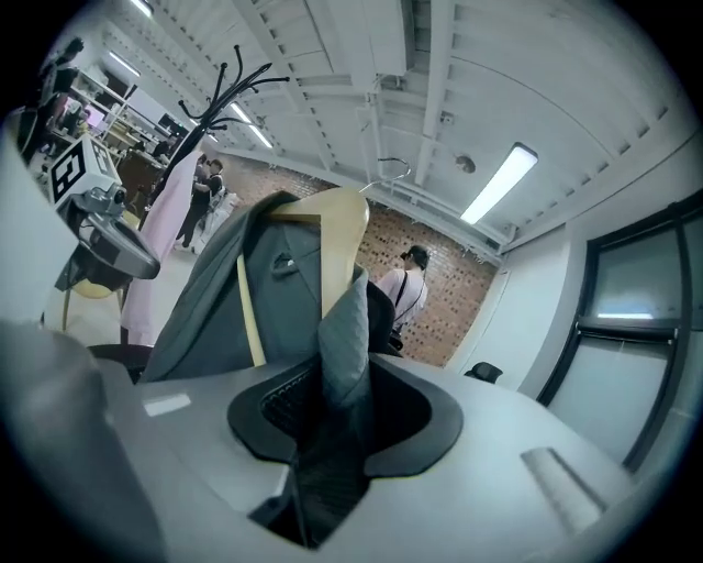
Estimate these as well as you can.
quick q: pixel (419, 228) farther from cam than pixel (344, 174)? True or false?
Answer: False.
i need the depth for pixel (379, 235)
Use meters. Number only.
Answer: 2.58
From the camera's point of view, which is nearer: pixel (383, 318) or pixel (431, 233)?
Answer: pixel (383, 318)
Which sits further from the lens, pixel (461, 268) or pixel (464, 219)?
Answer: pixel (461, 268)
